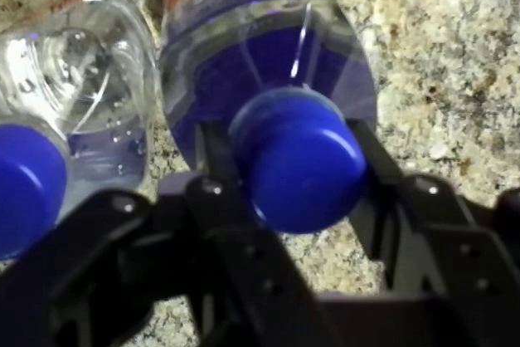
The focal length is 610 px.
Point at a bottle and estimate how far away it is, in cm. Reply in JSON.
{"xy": [264, 67], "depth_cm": 17.8}
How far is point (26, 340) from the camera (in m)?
0.086
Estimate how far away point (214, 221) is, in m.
0.114
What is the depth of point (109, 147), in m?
0.182
